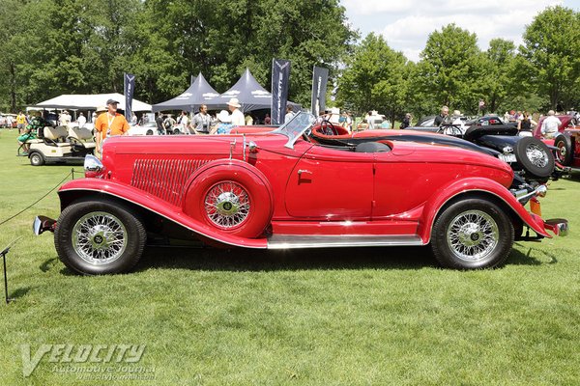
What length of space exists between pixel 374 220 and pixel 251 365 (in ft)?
7.95

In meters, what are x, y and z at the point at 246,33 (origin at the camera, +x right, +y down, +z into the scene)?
(-3.62, -13.45, 40.84)

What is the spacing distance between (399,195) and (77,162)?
42.2 feet

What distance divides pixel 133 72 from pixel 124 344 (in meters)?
49.3

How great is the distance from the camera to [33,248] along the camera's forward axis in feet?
18.6

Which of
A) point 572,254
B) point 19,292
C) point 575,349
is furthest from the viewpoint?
point 572,254

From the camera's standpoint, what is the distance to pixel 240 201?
189 inches

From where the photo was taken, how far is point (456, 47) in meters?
42.0

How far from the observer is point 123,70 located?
51125mm

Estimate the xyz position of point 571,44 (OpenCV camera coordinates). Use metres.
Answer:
(21.89, -11.53, 37.75)

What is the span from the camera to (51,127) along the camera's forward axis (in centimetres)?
1515

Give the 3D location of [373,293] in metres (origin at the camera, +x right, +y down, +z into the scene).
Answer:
(0.75, 0.91, 4.38)

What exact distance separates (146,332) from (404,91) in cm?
4499

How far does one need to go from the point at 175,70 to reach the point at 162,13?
6.49 metres

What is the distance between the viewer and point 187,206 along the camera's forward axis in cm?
479

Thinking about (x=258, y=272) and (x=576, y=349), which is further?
(x=258, y=272)

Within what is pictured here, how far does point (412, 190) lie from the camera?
5.05 m

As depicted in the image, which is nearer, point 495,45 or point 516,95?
point 516,95

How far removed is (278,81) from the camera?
14211 millimetres

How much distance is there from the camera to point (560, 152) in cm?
1191

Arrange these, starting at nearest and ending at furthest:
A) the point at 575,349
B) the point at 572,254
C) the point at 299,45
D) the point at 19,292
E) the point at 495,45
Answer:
1. the point at 575,349
2. the point at 19,292
3. the point at 572,254
4. the point at 299,45
5. the point at 495,45

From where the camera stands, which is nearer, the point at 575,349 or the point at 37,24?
the point at 575,349

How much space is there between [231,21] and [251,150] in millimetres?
38754
